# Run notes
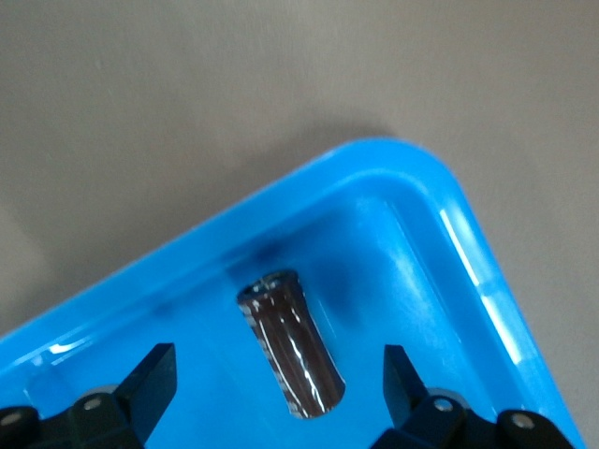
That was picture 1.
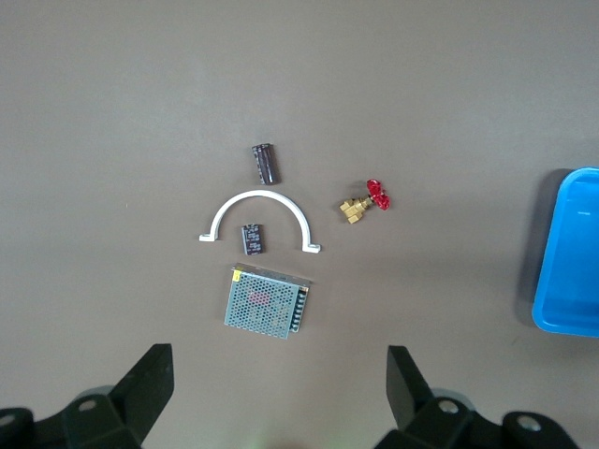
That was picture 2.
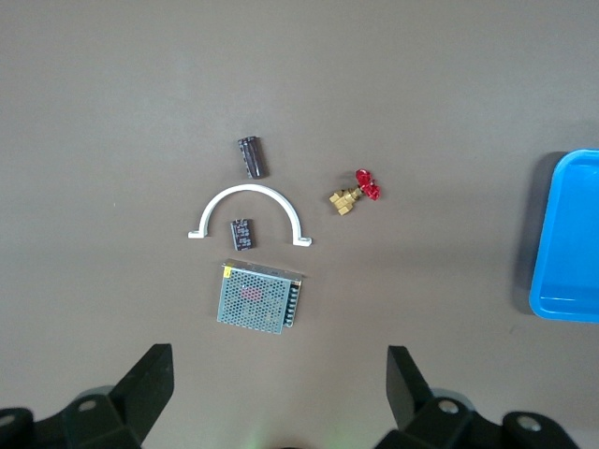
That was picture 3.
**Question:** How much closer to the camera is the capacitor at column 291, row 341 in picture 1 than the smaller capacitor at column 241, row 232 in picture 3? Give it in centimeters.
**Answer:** 42.6 cm.

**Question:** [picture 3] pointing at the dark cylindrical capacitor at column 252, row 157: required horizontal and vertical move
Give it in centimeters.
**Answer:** 6.7 cm to the left, 13.6 cm up.

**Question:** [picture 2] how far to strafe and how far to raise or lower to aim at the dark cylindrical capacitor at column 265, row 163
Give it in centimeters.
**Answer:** 4.8 cm to the left, 12.8 cm up.

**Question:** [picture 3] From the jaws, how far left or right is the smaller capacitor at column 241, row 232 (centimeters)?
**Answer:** 8.7 cm to the left.

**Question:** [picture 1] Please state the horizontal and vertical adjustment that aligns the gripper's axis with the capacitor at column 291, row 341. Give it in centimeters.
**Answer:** 0.6 cm to the right, 1.5 cm up.

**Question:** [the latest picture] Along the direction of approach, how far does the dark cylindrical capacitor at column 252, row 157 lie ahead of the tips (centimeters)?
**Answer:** 40.4 cm.

